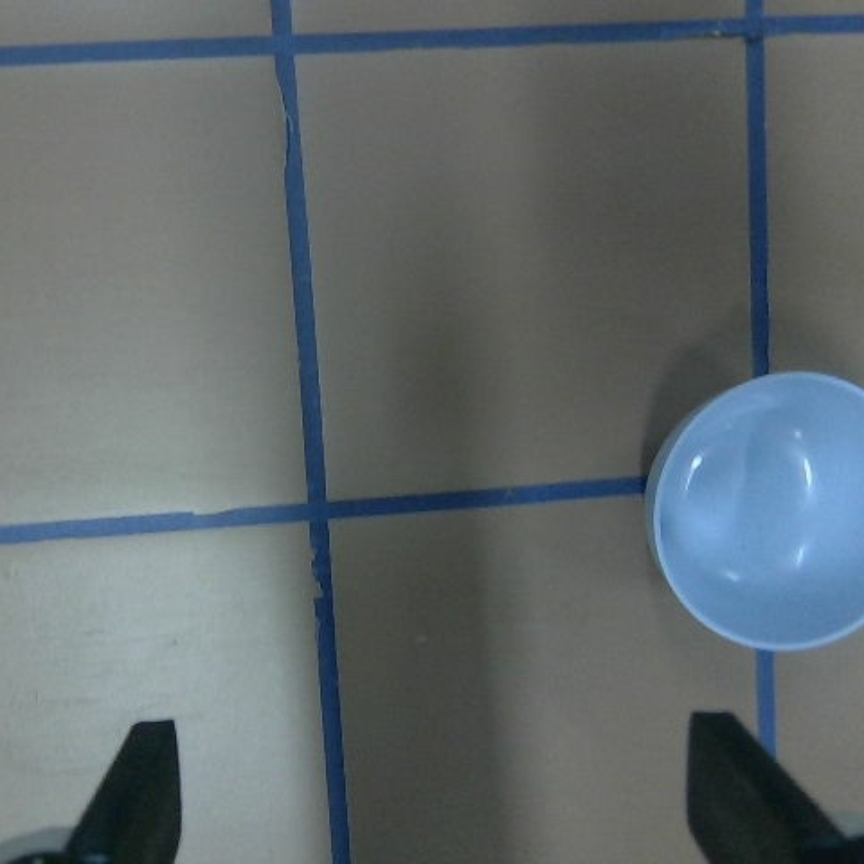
remaining stroke from fingertips to the blue bowl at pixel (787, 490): 29.1 centimetres.
L/R offset from the fingertips to the blue bowl: Right 21.3 centimetres.
